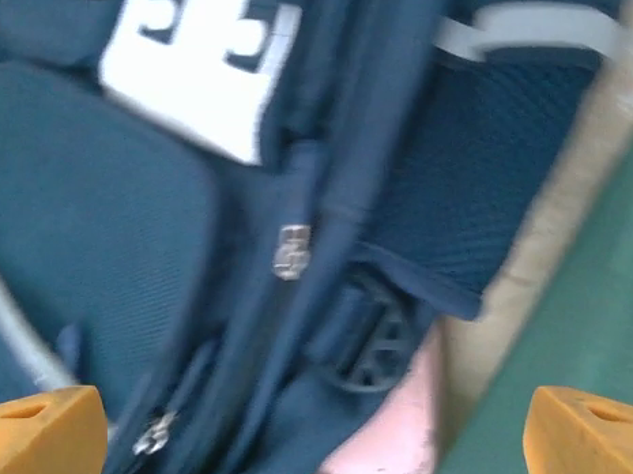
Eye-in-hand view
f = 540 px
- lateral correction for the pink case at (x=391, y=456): right
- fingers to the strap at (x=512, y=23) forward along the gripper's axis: 3.4 inches
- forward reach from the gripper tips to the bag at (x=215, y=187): 4.3 inches
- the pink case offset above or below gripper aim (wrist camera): down 3.7 inches
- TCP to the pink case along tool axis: 2.6 inches
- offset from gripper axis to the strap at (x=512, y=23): right 2.1 inches / up 2.1 inches
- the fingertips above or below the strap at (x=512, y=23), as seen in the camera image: below
